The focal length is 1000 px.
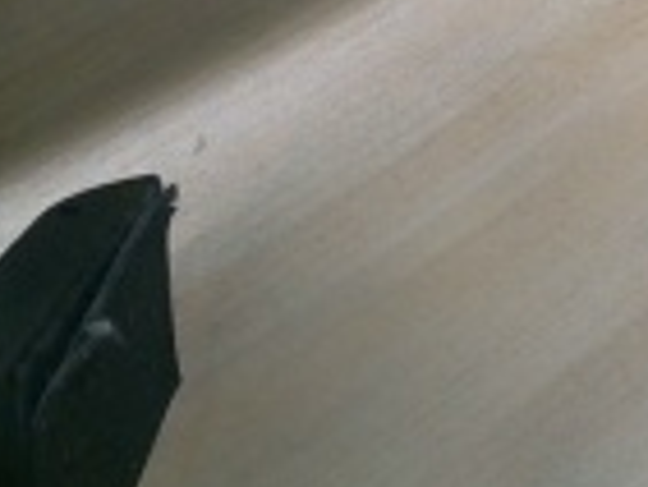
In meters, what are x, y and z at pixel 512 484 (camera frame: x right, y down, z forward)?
(0.026, 0.032, 0.135)

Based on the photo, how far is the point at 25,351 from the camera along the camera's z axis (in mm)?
70

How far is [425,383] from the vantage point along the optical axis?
134mm

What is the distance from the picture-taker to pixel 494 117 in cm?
13.9

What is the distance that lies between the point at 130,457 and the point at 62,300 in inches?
0.63

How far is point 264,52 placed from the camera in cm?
13.3

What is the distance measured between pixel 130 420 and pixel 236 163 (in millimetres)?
53

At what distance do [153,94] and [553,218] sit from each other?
5.8 centimetres

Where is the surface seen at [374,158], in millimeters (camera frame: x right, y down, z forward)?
(7, -12, 135)

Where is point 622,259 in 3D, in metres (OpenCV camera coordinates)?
(0.043, 0.002, 0.141)

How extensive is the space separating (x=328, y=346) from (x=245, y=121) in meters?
0.031

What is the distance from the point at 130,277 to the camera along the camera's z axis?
85 mm

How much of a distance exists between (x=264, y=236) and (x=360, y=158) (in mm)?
17

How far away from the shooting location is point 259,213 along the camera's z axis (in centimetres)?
13.1

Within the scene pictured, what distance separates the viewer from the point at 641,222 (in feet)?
0.466

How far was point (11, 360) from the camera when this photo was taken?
0.226ft

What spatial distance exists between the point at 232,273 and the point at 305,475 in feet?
0.090

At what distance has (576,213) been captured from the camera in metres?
0.140
